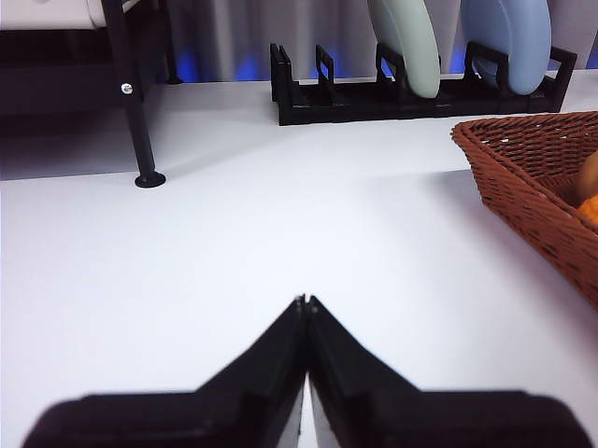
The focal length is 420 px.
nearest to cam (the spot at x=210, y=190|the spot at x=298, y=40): the spot at x=210, y=190
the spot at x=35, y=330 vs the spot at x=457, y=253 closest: the spot at x=35, y=330
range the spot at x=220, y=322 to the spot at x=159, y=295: 5 cm
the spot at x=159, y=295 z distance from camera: 29 cm
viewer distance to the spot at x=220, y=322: 27 cm
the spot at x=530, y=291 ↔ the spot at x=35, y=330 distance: 32 cm
